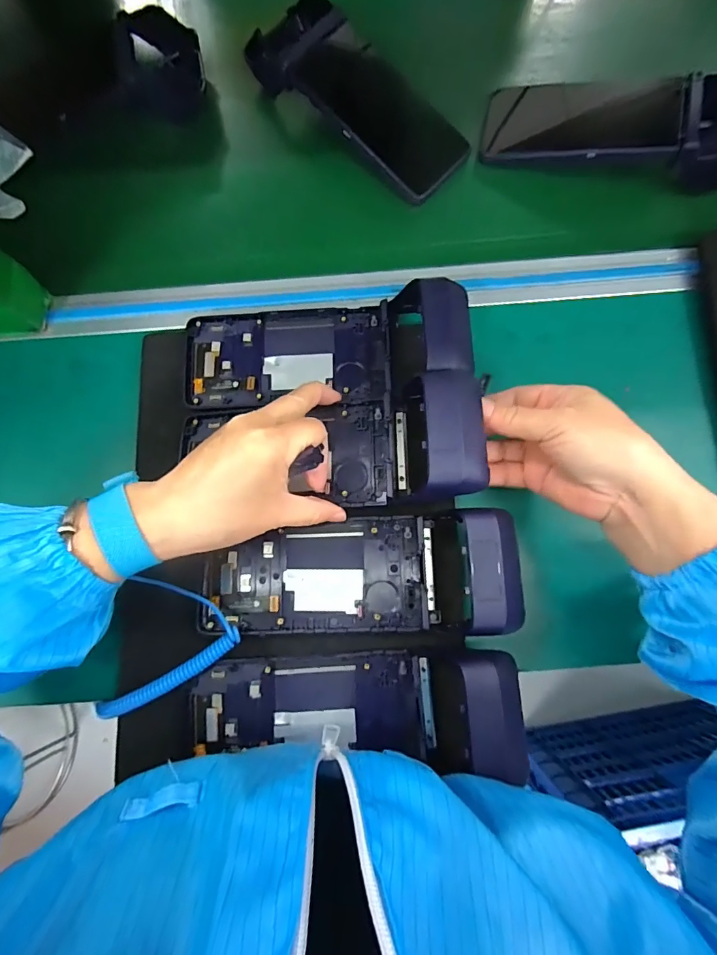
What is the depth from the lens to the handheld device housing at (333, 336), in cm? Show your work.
Opposite edges: (187, 376), (469, 327)
Actual size across the line of sight ≈ 21.7 cm
Size in pixels = √((469 − 187)² + (376 − 327)²) = 286 px
Focal length ≈ 430 px
Distance from the camera = focal length × actual size / size in pixels = 430 × 21.7 / 286 = 32.6 cm
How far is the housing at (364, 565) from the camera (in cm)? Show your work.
Opposite edges: (204, 571), (521, 571)
Actual size across the line of sight ≈ 22.6 cm
Size in pixels = 521 − 204 = 317 px
Distance from the camera = focal length × actual size / size in pixels = 430 × 22.6 / 317 = 30.7 cm
